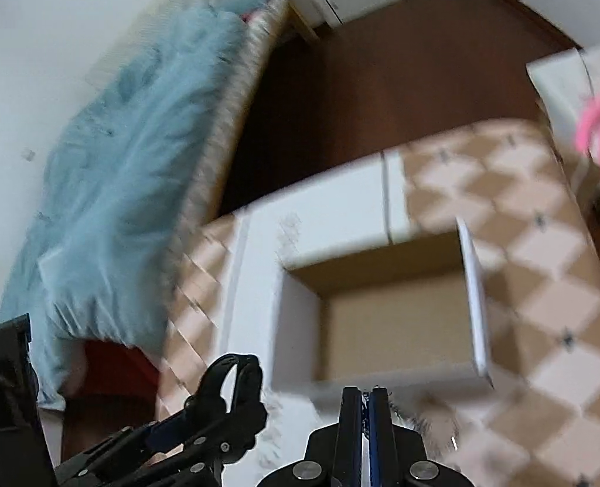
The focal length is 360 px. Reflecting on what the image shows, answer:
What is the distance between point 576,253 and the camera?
0.25 m

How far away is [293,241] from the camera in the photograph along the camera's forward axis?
0.47m

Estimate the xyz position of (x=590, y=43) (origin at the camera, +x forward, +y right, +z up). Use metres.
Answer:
(0.736, 0.845, 0.702)

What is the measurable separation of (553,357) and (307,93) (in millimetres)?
1681

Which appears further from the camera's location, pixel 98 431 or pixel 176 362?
pixel 98 431

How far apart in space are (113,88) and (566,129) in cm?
208.3

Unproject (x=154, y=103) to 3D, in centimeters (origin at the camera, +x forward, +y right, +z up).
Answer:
(92.5, -42.5, 41.0)

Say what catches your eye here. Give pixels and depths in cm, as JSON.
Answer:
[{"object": "open cardboard box", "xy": [384, 312], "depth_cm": 33.5}, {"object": "tabletop", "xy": [554, 329], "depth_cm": 23.2}, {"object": "bed", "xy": [132, 154], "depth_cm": 77.1}]

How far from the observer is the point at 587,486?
0.499 feet

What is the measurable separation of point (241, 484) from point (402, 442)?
33.1cm

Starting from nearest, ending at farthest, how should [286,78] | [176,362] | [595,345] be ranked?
[595,345] < [176,362] < [286,78]

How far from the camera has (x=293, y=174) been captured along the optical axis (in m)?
1.35

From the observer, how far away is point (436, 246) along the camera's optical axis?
11.37 inches

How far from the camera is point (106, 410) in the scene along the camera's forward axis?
1.35m

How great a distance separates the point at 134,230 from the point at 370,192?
41.7 cm

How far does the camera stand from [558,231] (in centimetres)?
27.0

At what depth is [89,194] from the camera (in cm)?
103.5

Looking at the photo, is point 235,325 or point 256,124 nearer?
point 235,325
